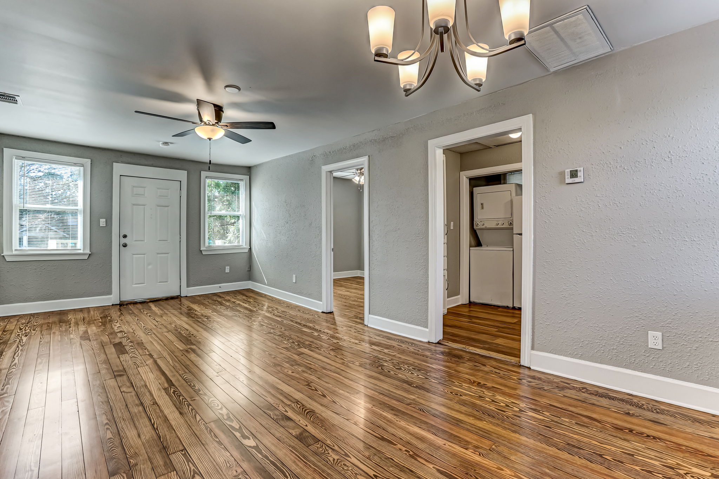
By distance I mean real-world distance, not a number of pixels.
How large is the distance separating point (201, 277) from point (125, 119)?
3.24 metres

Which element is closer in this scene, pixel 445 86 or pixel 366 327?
pixel 445 86

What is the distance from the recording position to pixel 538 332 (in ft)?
9.26

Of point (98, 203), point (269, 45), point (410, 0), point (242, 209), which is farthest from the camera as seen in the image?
point (242, 209)

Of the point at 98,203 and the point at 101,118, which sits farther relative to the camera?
the point at 98,203

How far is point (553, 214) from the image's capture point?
274 centimetres

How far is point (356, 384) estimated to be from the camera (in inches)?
102

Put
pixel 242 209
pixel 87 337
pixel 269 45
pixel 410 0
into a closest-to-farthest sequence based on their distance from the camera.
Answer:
pixel 410 0 → pixel 269 45 → pixel 87 337 → pixel 242 209

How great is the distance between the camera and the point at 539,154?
9.21ft

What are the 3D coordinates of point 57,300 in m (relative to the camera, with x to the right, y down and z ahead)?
(-4.45, 0.90, 4.93)

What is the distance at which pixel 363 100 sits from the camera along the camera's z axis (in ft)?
10.7

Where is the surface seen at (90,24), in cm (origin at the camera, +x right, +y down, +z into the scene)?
(-166, -133, 206)

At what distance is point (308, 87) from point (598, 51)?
7.33ft

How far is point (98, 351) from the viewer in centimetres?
329

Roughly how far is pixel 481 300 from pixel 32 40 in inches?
226

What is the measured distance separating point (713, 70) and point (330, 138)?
366cm

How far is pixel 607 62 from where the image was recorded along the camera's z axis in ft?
8.10

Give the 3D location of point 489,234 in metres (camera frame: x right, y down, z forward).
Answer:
(2.17, -0.08, 5.59)

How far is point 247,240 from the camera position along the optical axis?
687 centimetres

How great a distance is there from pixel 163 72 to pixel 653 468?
4.04 meters

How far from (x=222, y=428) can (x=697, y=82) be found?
3690 mm

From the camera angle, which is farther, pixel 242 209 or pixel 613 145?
pixel 242 209

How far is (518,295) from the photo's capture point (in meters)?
5.05
